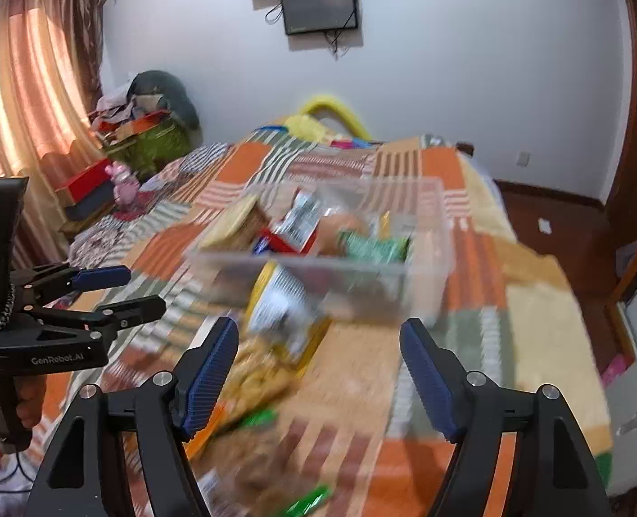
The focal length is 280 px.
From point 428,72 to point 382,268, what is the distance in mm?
1482

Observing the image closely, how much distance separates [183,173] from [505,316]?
1.202m

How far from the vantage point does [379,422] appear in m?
0.168

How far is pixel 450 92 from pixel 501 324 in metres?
1.494

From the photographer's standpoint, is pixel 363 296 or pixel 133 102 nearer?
pixel 363 296

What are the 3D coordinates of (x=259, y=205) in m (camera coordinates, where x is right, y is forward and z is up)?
(-0.062, 0.286, 0.056)

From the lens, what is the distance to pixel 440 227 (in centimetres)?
23.8

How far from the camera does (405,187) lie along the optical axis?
0.307 metres

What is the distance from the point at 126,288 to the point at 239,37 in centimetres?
157.3

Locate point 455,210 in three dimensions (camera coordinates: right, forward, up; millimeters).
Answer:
(256, 469, 89)

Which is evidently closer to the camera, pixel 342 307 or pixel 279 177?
pixel 342 307

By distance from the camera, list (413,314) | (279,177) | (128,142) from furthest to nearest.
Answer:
(128,142), (279,177), (413,314)

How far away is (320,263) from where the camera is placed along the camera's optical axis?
0.214m

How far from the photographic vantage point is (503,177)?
1428mm

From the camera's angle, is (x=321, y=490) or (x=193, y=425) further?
(x=321, y=490)

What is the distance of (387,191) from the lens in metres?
0.317

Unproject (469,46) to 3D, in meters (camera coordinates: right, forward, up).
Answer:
(0.798, 0.974, 1.114)

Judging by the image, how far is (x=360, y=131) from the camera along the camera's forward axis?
1.467m

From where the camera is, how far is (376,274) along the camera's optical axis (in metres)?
0.203

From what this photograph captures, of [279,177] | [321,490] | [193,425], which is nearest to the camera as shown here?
[193,425]

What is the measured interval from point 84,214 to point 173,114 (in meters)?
0.949

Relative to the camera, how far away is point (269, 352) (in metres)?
0.193

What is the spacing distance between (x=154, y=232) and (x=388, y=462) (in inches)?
24.11
